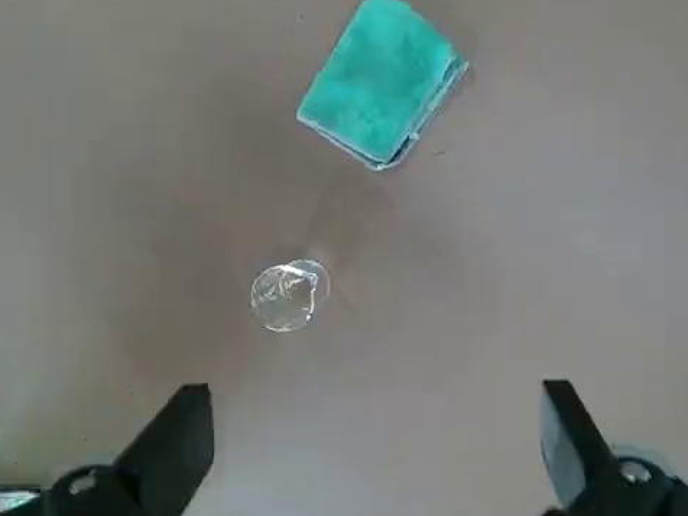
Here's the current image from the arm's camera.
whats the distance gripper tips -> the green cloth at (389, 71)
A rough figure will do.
0.42m
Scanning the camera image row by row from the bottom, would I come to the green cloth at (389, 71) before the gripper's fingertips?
no
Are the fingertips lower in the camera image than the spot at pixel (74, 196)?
yes
